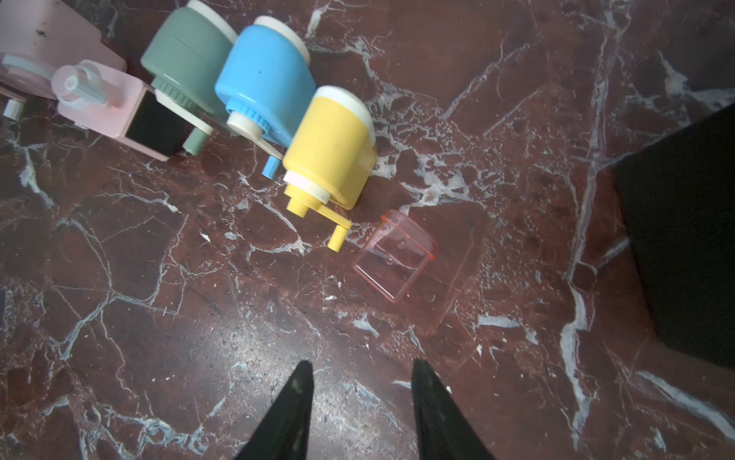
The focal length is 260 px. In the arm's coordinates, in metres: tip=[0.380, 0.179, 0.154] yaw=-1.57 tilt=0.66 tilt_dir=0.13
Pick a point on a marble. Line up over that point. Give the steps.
Marble: at (172, 291)
Spot straight below the gripper: (377, 318)
Gap right in the image ≈ -0.208 m
Gap up in the image ≈ 0.018 m
Image right, in the arm's axes = (cos(yaw), sin(yaw)) = (cos(-1.57), sin(-1.57)) = (0.001, -1.000)
Image up, in the arm's axes = (-sin(yaw), cos(yaw)) = (1.000, 0.001)
Move = gap right · image right + gap up · image up = -0.208 · (0.001, -1.000) + 0.018 · (1.000, 0.001) = (0.018, 0.208) m
New position = tip + move = (0.380, 0.179) + (0.018, 0.208) = (0.398, 0.387) m
Distance to move = √(0.018² + 0.208²) = 0.209 m
Lined up to begin with (within 0.02 m)? 0.209 ≥ 0.02, so no
